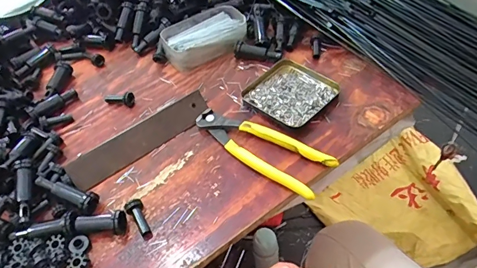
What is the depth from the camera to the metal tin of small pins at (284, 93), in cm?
48.7
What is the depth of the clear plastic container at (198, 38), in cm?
56.3
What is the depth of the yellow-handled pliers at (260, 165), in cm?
43.1
